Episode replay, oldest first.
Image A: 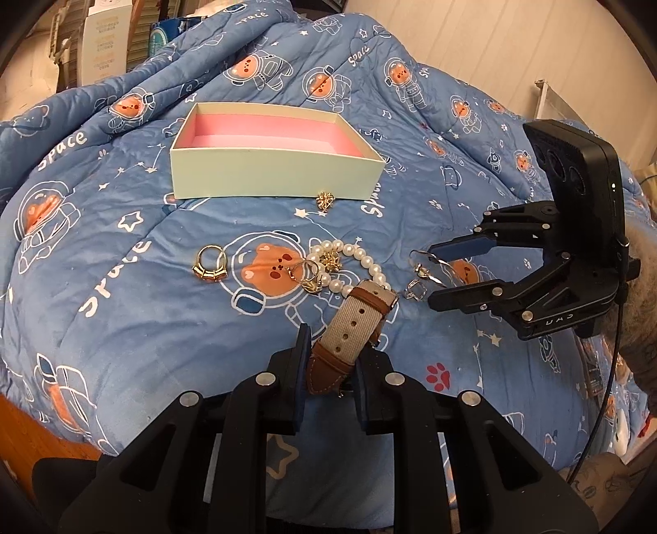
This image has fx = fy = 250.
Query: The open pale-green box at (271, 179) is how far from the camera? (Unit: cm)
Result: Approx. 20.9 centimeters
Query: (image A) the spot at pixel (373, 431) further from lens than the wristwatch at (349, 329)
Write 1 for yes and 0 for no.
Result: 0
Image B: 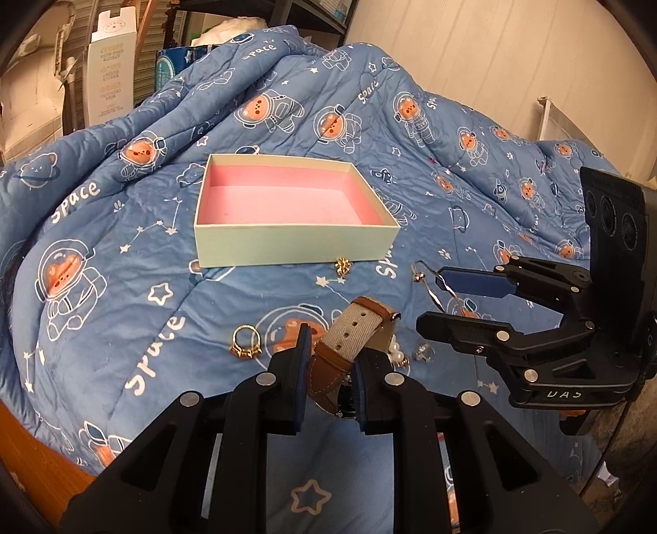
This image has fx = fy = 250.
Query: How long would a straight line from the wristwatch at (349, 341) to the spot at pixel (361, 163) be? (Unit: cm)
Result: Approx. 43.1 centimeters
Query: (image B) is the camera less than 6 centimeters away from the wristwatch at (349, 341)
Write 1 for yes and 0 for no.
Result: 0
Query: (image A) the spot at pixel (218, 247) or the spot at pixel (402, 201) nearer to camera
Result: The spot at pixel (218, 247)
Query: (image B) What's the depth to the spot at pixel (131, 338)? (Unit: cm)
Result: Approx. 13.9 centimeters
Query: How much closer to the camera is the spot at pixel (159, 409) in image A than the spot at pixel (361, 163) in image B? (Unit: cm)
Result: 37.1 centimeters
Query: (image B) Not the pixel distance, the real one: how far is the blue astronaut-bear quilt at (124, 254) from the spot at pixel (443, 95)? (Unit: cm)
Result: Approx. 151.9 centimeters
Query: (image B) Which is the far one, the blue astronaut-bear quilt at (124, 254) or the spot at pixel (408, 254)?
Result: The spot at pixel (408, 254)
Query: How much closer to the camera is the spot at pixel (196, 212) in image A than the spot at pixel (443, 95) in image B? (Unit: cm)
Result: 86.9 centimeters
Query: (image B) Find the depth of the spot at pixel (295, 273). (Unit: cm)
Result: Approx. 23.9 centimeters
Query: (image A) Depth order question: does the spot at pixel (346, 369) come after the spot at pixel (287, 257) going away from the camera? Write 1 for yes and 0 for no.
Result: 0
